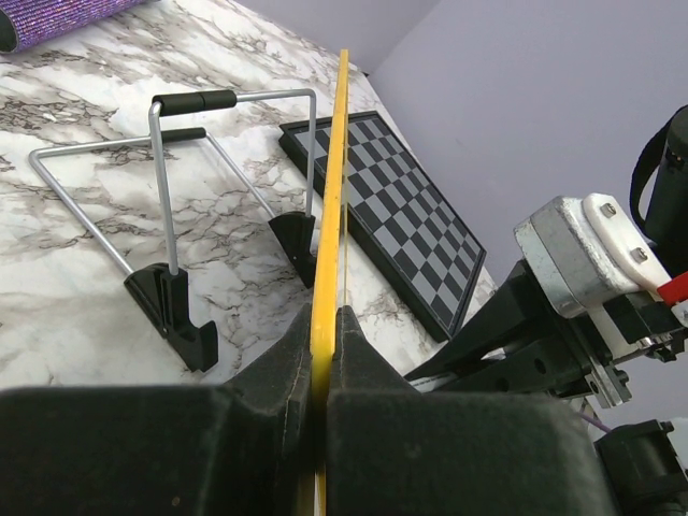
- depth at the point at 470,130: 80.6cm.
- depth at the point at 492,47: 77.0cm.
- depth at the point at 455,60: 81.3cm.
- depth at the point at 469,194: 81.5cm.
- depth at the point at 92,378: 22.1cm.
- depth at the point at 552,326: 20.0cm.
